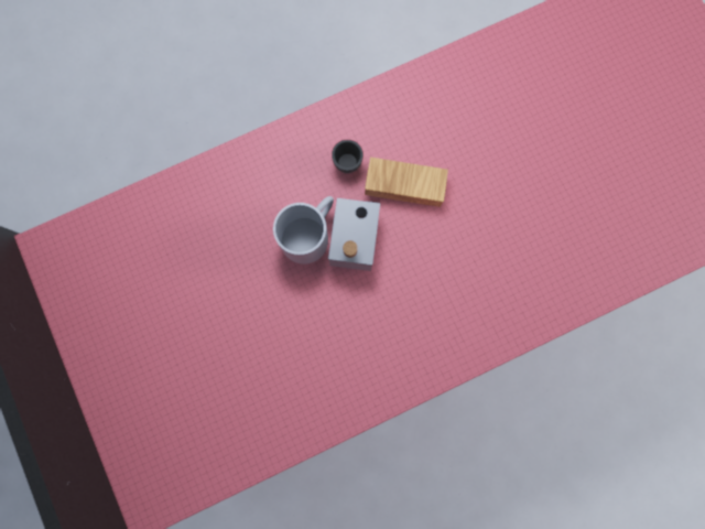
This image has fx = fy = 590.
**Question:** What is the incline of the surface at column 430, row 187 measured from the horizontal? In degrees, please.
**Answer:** 0 deg

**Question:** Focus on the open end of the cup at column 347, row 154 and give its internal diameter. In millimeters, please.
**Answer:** 44 millimeters

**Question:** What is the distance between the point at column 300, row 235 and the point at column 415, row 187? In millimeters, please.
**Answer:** 208 millimeters

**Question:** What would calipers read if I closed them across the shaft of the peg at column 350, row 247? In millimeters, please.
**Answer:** 23 millimeters

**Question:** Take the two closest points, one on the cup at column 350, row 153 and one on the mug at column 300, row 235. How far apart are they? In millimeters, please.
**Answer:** 52 millimeters

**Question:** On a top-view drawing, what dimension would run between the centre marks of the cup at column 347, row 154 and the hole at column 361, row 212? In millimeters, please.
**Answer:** 106 millimeters

